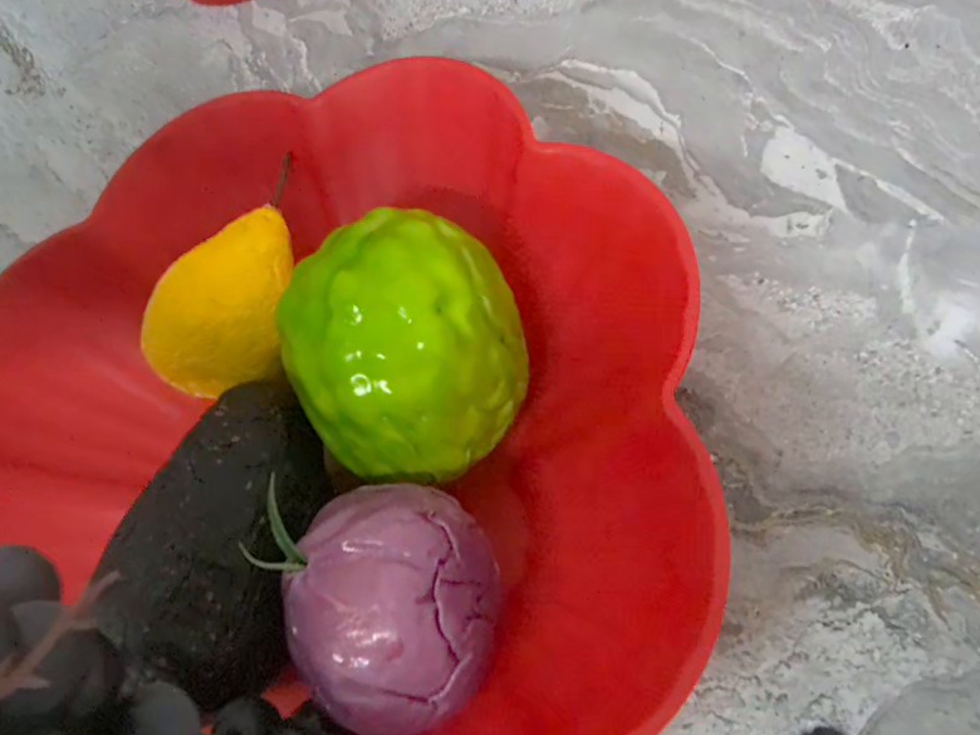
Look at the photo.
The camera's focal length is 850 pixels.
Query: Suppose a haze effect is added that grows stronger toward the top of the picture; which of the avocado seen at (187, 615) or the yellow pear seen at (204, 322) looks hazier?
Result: the yellow pear
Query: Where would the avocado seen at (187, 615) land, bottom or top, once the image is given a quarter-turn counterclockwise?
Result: bottom
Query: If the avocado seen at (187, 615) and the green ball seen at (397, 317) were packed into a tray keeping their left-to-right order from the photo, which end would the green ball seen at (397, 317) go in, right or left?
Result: right
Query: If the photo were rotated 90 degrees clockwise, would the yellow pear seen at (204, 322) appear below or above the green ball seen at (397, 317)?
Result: above
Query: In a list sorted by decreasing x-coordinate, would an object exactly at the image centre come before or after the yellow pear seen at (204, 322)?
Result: before
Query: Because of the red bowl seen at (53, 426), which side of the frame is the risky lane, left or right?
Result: left
